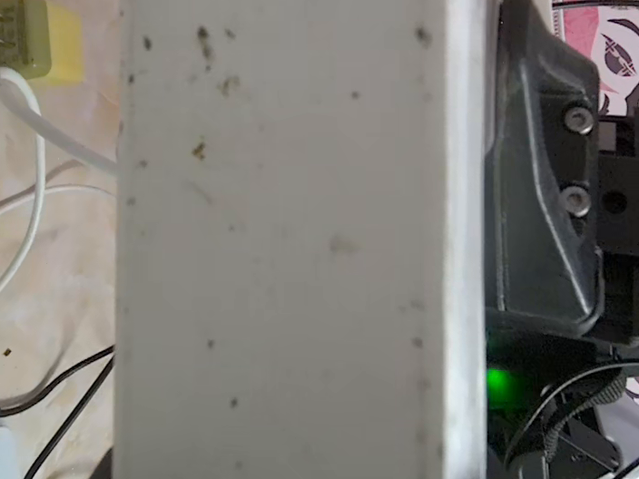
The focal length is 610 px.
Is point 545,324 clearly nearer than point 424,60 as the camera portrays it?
No

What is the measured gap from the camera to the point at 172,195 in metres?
0.067

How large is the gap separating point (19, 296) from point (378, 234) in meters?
0.311

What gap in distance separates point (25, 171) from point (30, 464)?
144 millimetres

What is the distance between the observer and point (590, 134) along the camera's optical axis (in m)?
0.152

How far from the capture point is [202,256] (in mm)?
67

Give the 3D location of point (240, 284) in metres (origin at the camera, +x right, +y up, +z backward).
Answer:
(-0.009, -0.004, -0.066)

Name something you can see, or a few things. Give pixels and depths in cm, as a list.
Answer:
- yellow-green wall plug (38, 40): 30.5 cm

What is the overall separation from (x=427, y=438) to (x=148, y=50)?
4.8 centimetres

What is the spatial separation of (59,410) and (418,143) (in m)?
0.345

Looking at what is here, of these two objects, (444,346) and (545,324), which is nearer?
(444,346)

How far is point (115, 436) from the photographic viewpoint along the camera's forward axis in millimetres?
74

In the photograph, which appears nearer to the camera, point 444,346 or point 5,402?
point 444,346

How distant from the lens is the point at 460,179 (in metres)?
0.062

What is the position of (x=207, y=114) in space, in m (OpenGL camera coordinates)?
(-0.012, 0.013, -0.065)

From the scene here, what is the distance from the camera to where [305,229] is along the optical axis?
0.210 ft

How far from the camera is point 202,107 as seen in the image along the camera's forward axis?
0.065 m

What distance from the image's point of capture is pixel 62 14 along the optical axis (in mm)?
327
